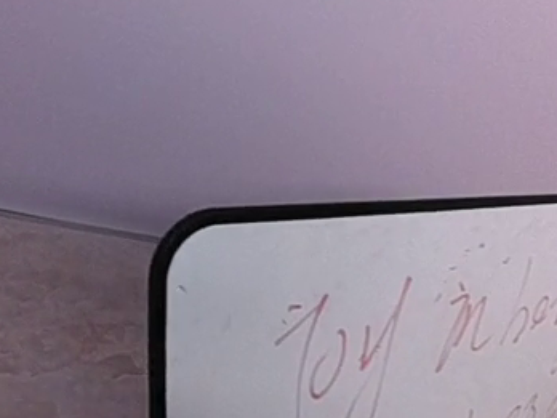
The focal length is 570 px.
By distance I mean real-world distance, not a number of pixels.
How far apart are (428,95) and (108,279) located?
0.42 m

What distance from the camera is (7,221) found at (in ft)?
1.95

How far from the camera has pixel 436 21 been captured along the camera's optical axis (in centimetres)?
59.4

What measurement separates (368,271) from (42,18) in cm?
45.2

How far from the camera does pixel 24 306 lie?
501 millimetres

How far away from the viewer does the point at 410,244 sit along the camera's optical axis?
0.27 meters

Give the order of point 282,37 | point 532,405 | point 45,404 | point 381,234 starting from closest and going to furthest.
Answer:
point 381,234, point 532,405, point 45,404, point 282,37

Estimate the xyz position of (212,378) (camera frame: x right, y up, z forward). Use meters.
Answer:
(-0.026, -0.067, 0.216)

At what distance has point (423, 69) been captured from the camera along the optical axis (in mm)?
623

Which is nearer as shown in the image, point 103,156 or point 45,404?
point 45,404

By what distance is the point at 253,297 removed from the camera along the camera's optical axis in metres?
0.22

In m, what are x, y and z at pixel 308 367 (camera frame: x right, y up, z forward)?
(0.013, -0.070, 0.243)

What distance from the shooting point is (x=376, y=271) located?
0.842 ft

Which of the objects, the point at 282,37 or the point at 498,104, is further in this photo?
the point at 498,104

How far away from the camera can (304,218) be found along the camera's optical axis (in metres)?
0.23

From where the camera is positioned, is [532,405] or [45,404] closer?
[532,405]

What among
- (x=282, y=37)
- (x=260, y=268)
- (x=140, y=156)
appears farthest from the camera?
(x=140, y=156)

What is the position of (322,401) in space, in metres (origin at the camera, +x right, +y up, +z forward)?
(0.021, -0.089, 0.252)

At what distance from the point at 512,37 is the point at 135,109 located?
1.465 feet

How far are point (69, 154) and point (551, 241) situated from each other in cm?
50.3

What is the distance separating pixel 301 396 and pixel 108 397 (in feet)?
0.88

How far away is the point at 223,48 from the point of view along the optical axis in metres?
0.58

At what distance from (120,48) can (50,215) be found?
227 millimetres
